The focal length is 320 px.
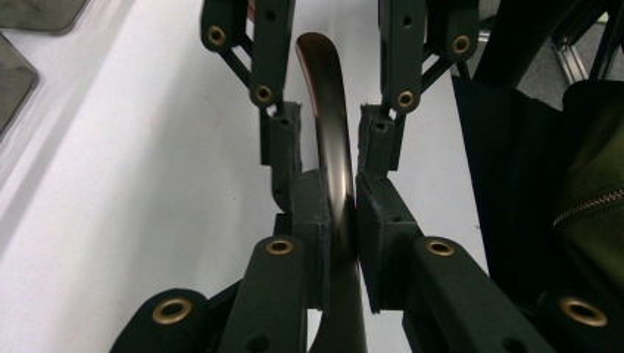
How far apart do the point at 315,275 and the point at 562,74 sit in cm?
143.9

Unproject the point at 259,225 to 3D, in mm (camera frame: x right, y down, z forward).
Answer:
(-27, 25, 164)

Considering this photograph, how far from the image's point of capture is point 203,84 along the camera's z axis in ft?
0.669

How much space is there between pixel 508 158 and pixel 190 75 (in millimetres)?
256

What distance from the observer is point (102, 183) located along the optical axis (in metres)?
0.169

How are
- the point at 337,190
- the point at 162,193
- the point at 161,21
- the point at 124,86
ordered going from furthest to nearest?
the point at 161,21, the point at 124,86, the point at 162,193, the point at 337,190

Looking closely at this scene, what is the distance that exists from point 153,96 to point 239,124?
5.8cm

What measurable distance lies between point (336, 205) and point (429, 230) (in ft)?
0.284

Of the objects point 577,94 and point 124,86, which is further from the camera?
point 577,94

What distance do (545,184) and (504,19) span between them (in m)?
0.213

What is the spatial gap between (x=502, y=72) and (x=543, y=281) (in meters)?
0.282

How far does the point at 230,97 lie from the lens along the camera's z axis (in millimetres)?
200

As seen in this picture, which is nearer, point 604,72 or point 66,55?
point 66,55

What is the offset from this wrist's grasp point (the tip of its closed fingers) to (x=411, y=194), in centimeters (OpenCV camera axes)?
(4.5, 0.3, 6.3)

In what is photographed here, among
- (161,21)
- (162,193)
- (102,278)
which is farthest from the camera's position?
(161,21)

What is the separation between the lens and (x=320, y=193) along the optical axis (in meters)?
0.089

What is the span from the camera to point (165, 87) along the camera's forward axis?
0.660ft

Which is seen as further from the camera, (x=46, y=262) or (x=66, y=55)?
(x=66, y=55)

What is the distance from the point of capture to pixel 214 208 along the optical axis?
0.546ft

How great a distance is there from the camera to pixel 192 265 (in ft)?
0.501

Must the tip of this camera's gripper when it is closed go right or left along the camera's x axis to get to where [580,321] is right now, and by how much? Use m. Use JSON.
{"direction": "right", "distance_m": 0.034}

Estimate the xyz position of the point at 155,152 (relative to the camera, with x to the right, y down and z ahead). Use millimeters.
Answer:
(-88, -14, 179)

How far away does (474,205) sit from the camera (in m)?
0.175

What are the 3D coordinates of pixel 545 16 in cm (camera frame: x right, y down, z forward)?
(24.2, -16.6, 32.9)

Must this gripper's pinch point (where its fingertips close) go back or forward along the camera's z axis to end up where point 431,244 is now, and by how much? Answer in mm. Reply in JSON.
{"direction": "back", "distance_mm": 44}

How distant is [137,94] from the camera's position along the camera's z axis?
19.7cm

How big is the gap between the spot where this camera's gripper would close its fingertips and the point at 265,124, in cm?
3.7
